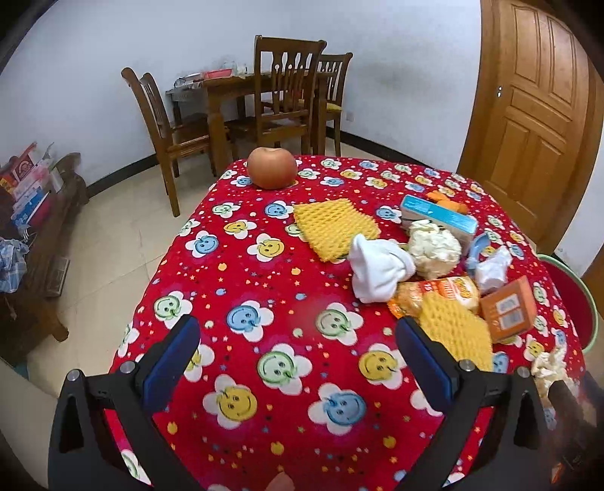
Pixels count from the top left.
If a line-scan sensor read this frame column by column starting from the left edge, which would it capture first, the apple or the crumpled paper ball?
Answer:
the apple
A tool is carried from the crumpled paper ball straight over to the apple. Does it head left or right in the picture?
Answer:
left
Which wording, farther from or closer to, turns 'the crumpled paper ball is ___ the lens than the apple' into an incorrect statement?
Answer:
farther from
